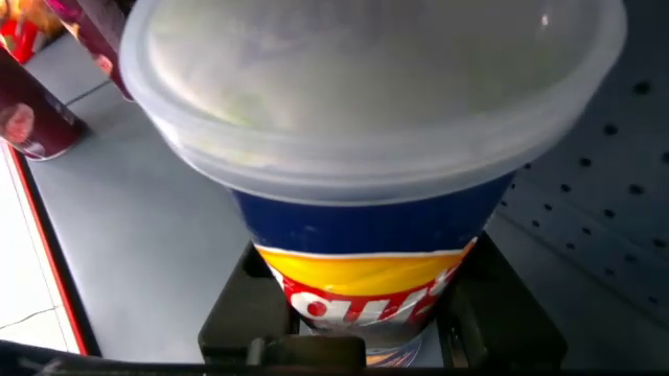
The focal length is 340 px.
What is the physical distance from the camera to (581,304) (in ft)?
0.717

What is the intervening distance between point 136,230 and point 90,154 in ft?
0.435

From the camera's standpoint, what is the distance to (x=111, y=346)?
0.806 ft

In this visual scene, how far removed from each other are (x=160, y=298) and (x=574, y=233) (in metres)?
0.296

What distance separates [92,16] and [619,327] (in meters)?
0.478

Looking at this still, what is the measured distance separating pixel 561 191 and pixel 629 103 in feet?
0.225

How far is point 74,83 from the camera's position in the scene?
45.6 centimetres

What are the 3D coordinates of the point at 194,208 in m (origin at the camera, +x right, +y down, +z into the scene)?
(-0.123, 0.017, 0.308)

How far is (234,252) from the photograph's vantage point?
27.6cm

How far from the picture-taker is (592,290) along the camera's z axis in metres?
0.222

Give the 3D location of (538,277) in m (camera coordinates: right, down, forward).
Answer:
(0.140, 0.059, 0.230)

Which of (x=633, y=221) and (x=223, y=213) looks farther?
(x=223, y=213)

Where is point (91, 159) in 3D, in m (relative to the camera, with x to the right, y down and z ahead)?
(-0.257, -0.033, 0.364)

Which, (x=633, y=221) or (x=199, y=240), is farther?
(x=199, y=240)

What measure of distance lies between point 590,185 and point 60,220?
42.3 centimetres

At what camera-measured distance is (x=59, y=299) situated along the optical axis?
277 mm

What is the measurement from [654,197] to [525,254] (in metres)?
0.086

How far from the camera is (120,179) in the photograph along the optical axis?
0.342 m

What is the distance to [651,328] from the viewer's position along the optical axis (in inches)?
8.18

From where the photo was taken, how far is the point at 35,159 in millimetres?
371

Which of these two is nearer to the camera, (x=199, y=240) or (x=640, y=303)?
(x=640, y=303)

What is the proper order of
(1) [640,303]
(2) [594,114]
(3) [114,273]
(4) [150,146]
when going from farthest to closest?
(4) [150,146] > (3) [114,273] > (1) [640,303] > (2) [594,114]

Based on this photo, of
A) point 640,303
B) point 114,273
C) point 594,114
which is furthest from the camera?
point 114,273
